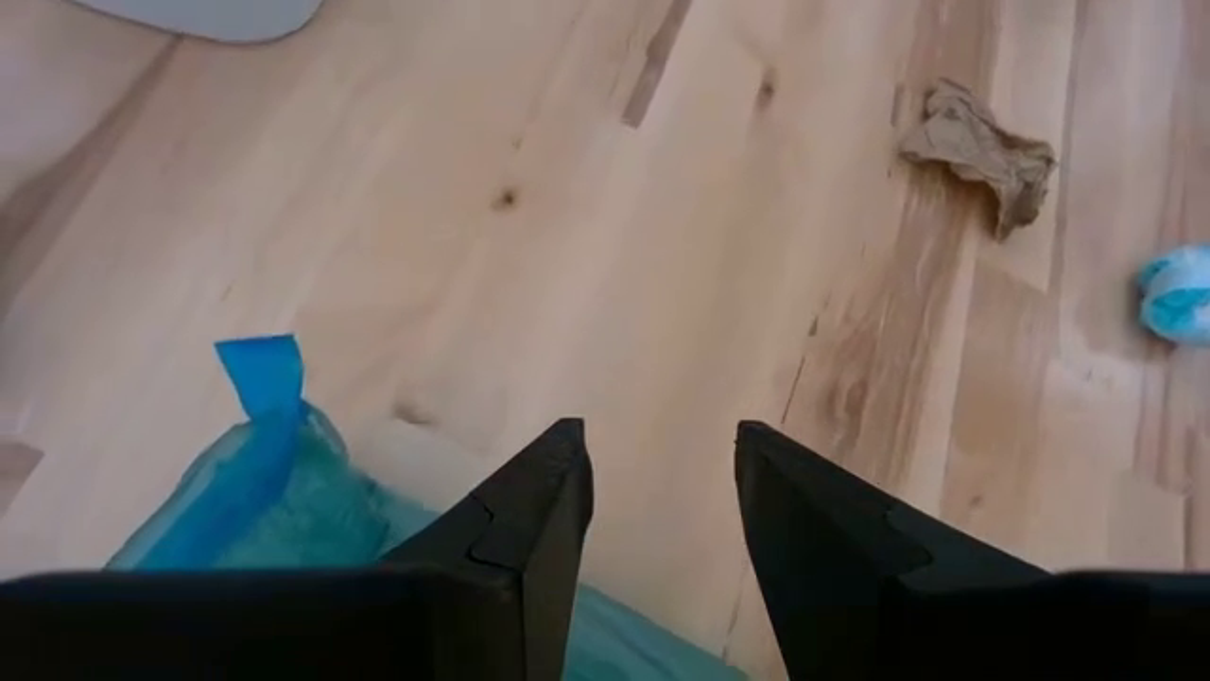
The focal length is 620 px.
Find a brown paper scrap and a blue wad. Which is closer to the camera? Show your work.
Brown paper scrap: pixel (993, 157), depth ≈ 30.6 cm
Blue wad: pixel (271, 507), depth ≈ 11.2 cm
Compare the depths: 11.2 < 30.6
Closer to the camera: blue wad
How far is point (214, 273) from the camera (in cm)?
21.2
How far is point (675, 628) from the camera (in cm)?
21.9
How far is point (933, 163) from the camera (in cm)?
31.0
